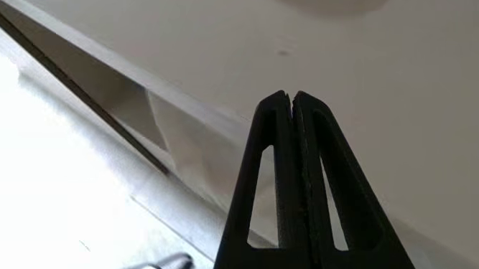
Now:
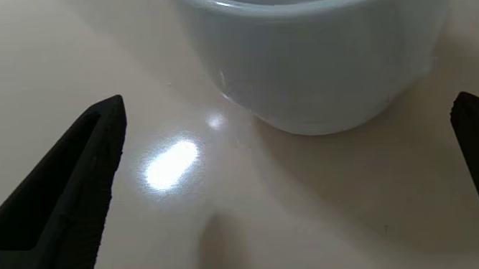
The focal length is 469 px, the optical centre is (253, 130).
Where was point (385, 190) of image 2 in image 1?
[338, 7]
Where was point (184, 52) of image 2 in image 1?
out of view
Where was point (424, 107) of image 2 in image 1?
out of view
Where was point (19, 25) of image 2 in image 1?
out of view
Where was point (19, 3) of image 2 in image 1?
out of view
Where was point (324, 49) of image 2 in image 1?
out of view
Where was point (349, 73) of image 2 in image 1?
out of view
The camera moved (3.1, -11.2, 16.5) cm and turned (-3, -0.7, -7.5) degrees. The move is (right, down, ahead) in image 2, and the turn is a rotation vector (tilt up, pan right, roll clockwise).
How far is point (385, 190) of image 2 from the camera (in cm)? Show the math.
Same point in image 1: (338, 7)
Lens distortion: small
Without the rotation = (338, 7) rotated by (3, 0.7, 7.5) degrees = (362, -7)
Shift in y = -7 - 190 = -197 px
Pixels from centre = -7 - 130 = -137 px
Depth = (focal length × move down - pixels from centre × move ahead) / shift = (469 × (-11.2) - (-137) × 16.5) / (-197) = (-5252.8 - (-2260.5)) / (-197) = -2992.3 / (-197) = 15.2 cm
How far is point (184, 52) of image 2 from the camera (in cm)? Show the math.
Same point in image 1: out of view, so can't triangulate
Estimated depth ≈ 19.7 cm
